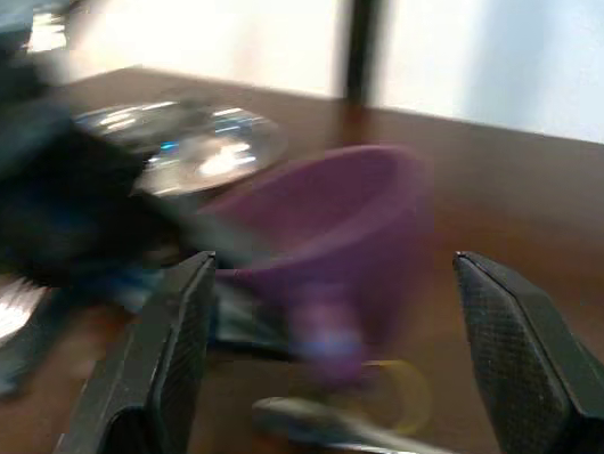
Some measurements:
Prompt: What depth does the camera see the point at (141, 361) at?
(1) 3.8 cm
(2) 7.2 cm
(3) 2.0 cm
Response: (2) 7.2 cm

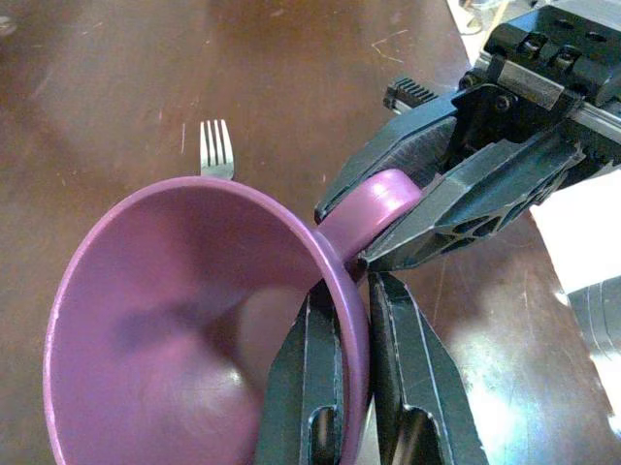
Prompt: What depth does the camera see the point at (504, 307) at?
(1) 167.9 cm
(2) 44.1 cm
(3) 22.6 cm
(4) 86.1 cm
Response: (3) 22.6 cm

